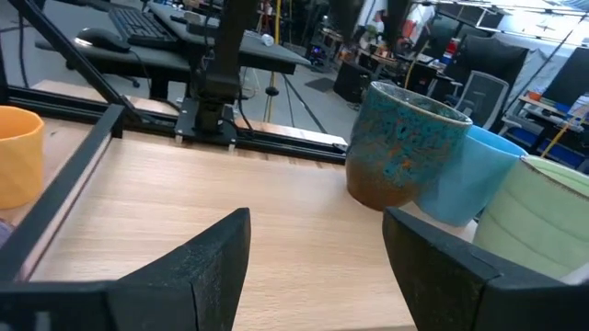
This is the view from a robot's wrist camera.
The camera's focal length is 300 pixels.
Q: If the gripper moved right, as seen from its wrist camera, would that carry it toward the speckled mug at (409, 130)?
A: yes
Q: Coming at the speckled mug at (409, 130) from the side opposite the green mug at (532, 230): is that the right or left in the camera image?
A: left
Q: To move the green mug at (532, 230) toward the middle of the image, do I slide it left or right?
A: left
